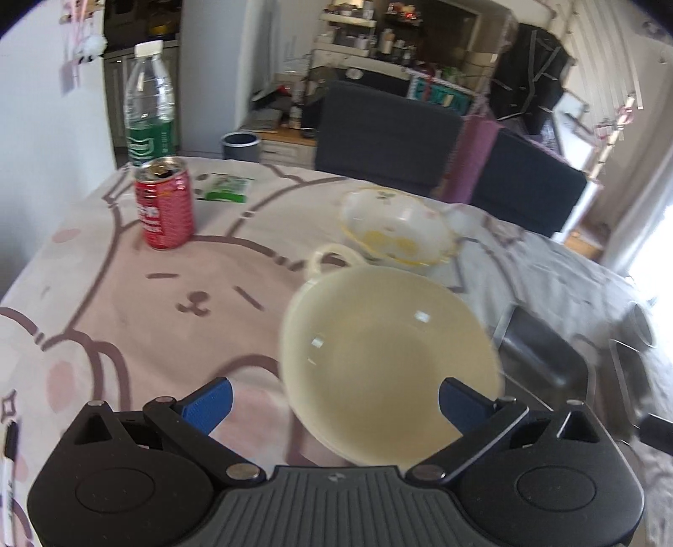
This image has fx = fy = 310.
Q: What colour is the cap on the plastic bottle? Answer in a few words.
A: White
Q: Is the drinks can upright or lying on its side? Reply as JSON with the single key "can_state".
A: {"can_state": "upright"}
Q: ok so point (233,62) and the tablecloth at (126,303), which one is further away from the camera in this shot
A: point (233,62)
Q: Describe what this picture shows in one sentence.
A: A black gripper with blue fingertips is in front of a large cream bowl on a table with a cartoon-patterned cloth, with a drinks can, a plastic bottle and other dishes around it.
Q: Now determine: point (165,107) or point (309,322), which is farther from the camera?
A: point (165,107)
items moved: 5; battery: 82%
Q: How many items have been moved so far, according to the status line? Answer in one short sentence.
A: 5 items have been moved so far.
